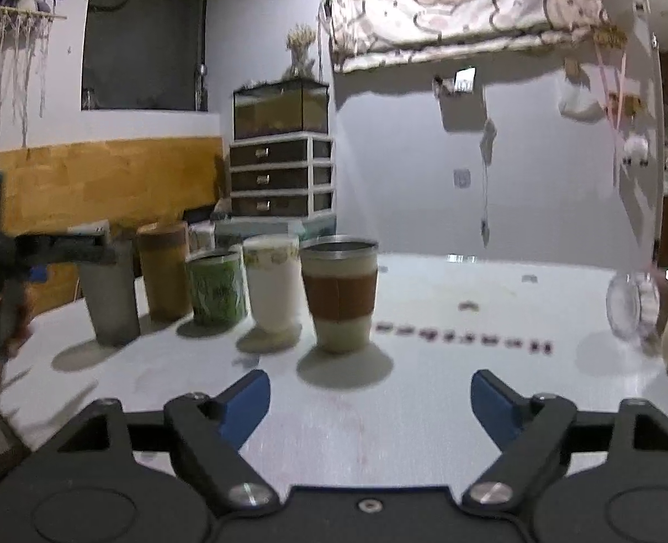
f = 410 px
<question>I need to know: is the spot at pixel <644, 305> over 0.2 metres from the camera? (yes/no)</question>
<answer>yes</answer>
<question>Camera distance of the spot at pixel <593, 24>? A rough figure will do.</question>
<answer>86 centimetres</answer>
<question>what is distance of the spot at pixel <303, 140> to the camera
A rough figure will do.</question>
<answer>125 centimetres</answer>
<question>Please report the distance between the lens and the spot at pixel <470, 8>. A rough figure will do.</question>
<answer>105 centimetres</answer>
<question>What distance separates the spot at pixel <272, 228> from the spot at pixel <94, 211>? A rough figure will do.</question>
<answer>60 centimetres</answer>
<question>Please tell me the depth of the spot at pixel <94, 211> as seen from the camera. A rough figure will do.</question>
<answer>116 centimetres</answer>
